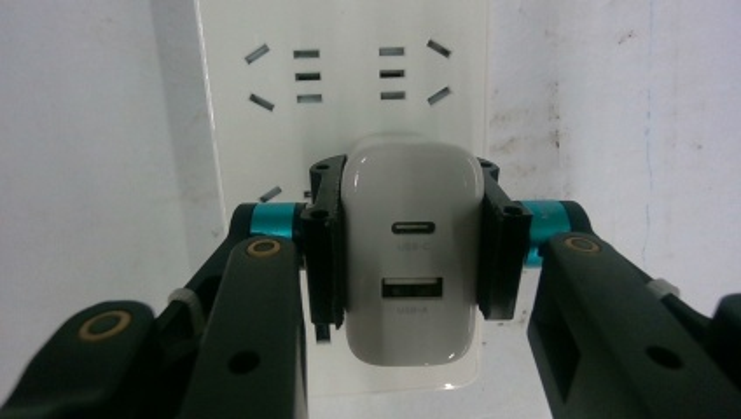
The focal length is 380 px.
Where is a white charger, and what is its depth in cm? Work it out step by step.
Position in the image: (413, 180)
Edges: (348, 250), (477, 250)
Size in pixels = 477 − 348 = 129 px
Real size ≈ 3.1 cm
Distance = focal length × real size / size in pixels = 380 × 3.1 / 129 = 9.1 cm
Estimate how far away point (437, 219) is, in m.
0.090
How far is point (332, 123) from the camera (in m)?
0.116
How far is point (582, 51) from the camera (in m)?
0.145
